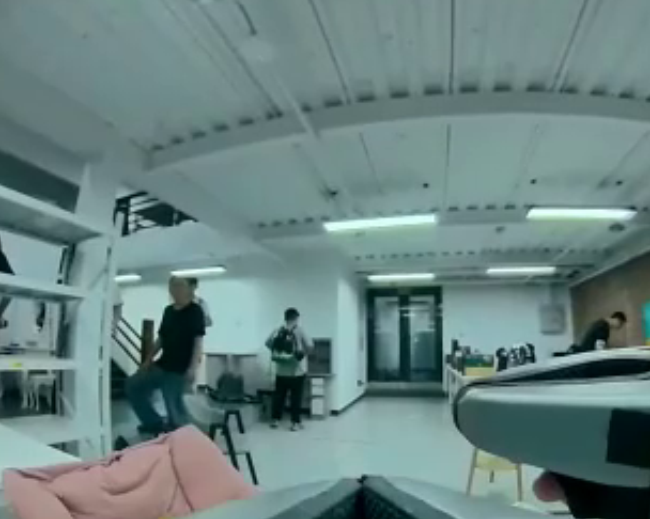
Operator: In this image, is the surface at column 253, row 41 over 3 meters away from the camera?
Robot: No.
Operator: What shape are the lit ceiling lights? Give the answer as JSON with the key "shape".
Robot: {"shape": "rectangular"}
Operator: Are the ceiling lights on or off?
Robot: The ceiling lights are on.
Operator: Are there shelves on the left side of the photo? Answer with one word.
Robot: Yes
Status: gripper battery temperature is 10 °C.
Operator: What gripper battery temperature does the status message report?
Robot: The reported gripper battery temperature is 10 °C.
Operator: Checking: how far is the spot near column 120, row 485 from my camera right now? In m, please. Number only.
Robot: 0.63
